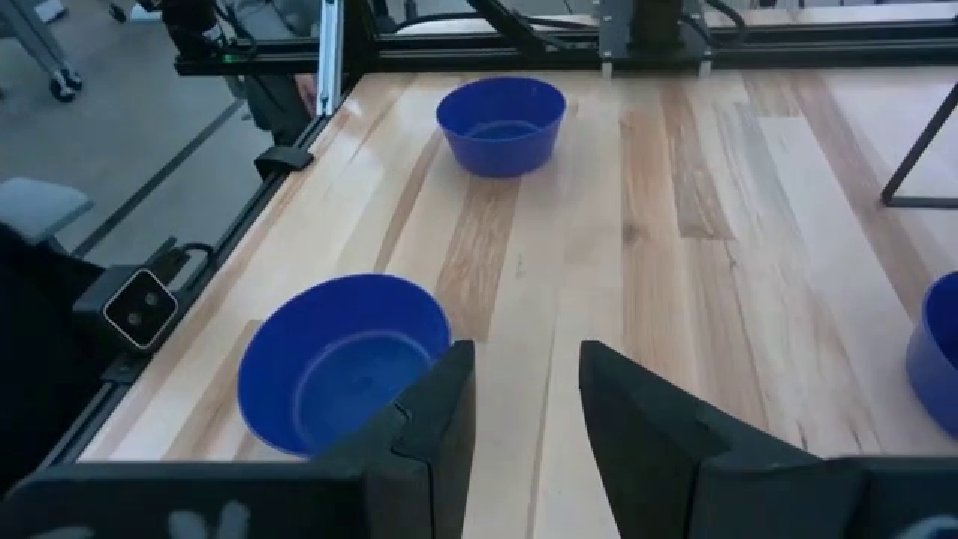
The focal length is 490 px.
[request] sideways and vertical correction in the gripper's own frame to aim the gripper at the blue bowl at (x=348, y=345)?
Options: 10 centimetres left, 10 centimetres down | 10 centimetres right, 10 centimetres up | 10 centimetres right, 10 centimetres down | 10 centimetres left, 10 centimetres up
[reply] 10 centimetres left, 10 centimetres down
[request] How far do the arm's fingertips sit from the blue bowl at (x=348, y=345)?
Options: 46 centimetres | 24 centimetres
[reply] 24 centimetres
